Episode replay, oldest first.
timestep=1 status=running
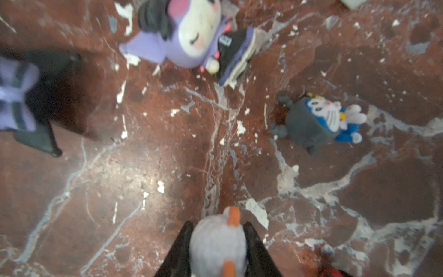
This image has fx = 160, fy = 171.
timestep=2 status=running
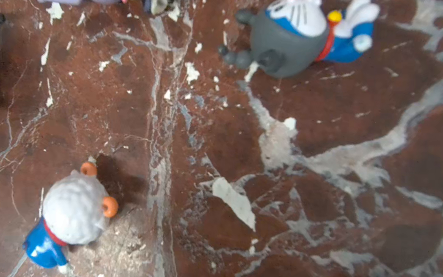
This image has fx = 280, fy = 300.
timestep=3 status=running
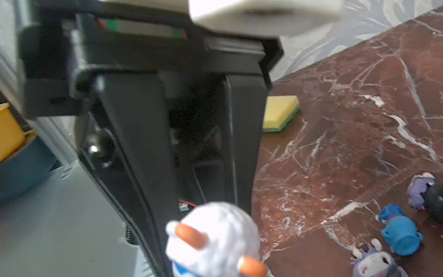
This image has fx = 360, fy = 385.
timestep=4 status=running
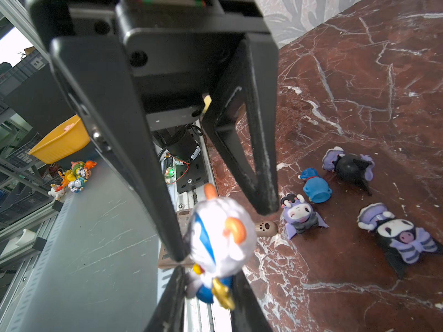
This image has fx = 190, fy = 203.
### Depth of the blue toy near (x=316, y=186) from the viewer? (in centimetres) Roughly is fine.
26

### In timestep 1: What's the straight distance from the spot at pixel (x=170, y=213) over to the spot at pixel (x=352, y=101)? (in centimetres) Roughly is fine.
15

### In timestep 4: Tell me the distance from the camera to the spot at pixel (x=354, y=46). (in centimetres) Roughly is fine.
45

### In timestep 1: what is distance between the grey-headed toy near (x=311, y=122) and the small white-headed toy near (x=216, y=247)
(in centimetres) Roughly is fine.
8

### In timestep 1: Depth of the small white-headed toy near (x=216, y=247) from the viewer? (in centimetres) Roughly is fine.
7

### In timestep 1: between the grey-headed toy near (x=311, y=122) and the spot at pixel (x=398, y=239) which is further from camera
spot at pixel (x=398, y=239)

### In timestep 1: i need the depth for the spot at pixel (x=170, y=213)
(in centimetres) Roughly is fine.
11

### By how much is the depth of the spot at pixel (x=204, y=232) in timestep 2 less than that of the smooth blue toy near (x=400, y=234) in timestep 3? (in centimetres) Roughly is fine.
14

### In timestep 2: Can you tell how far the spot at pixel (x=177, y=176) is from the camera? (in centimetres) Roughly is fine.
14

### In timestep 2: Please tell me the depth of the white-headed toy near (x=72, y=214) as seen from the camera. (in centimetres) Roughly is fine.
11

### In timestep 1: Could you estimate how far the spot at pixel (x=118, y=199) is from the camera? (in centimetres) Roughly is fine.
11

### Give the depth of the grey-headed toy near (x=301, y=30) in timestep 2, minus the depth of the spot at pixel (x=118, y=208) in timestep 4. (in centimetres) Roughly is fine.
-32

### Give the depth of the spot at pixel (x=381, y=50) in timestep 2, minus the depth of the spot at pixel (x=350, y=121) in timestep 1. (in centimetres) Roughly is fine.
5

